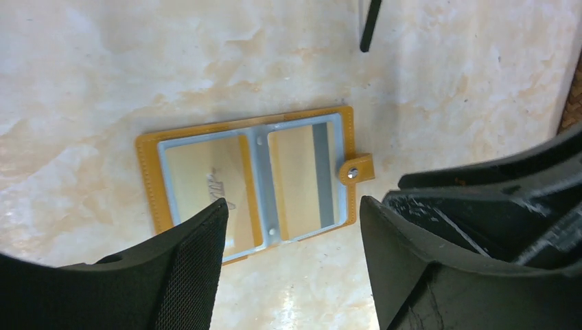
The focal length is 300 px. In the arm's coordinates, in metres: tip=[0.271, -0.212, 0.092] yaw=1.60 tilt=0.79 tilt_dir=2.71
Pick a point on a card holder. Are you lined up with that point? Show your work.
Card holder: pixel (255, 181)
Where the gripper would land if lowered vertically: (255, 175)
Offset right in the picture ~ 0.000 m
Offset up in the picture ~ -0.004 m
Picture right, in the arm's axes = (cos(yaw), sin(yaw)) = (cos(1.60), sin(1.60)) = (-0.029, 1.000)
Picture up, in the arm's axes = (-sin(yaw), cos(yaw)) = (-1.000, -0.029)
Move = offset right * picture right + offset up * picture up = 0.000 * (-0.029, 1.000) + (-0.004) * (-1.000, -0.029) = (0.004, 0.000) m
New position = tip + move = (0.271, -0.212) + (0.004, 0.000) = (0.275, -0.212) m
Distance to move = sqrt(0.004**2 + 0.000**2) = 0.004 m
Lined up (within 0.02 m)? 0.004 < 0.02, so yes
